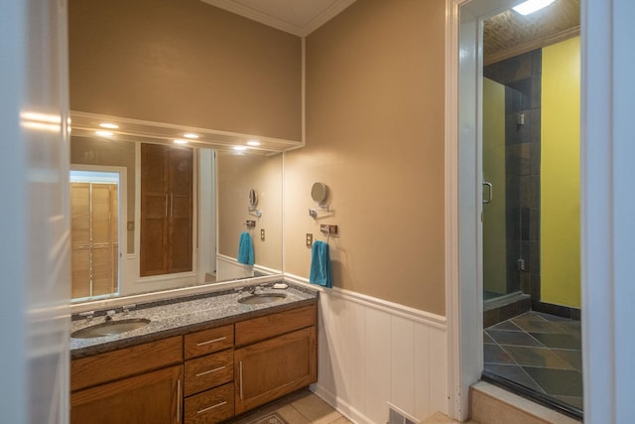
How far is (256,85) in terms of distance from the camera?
7.73ft

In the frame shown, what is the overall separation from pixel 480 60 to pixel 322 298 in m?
1.89

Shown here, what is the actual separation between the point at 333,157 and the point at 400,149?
0.60 meters

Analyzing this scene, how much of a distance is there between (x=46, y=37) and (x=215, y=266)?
7.80ft

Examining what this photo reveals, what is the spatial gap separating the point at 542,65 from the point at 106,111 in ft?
12.3

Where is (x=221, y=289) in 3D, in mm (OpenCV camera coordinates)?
(-781, 631, 2525)

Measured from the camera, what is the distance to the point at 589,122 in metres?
0.35

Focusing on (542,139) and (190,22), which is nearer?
(190,22)

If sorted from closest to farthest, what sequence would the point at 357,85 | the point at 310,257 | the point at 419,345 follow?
the point at 419,345 < the point at 357,85 < the point at 310,257

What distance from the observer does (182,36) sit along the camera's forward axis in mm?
2041

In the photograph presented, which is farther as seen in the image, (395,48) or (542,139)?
(542,139)

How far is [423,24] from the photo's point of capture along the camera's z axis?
5.66ft

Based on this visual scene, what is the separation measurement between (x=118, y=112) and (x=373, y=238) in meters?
1.74

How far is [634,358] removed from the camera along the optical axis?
1.09ft

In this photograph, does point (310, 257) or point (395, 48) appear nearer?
point (395, 48)

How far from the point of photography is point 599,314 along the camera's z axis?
1.13 ft

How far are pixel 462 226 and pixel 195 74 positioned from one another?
1925 millimetres

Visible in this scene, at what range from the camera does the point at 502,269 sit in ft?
10.5

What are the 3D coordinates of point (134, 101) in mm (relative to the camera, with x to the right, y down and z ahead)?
(-1112, -669, 1881)

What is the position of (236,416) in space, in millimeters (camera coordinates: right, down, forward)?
(-559, 1412, 2139)

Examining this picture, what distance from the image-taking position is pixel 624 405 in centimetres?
34

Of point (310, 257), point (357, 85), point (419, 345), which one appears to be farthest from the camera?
point (310, 257)

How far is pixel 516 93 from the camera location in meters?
3.22
